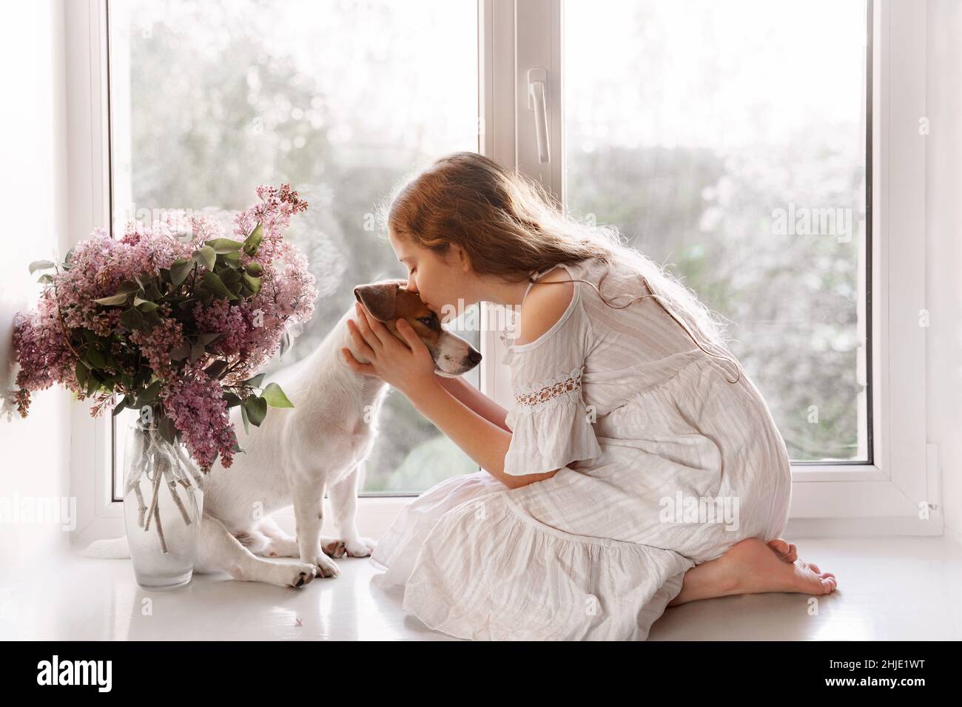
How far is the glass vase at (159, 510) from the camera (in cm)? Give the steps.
Endpoints: (150, 414), (150, 589)
Real size ~ 32.2 cm
Apparent size = 589 - 414 = 175 px
Focal length ~ 770 px
Distance from the camera = focal length * real size / apparent size = 770 * 32.2 / 175 = 141.7 cm
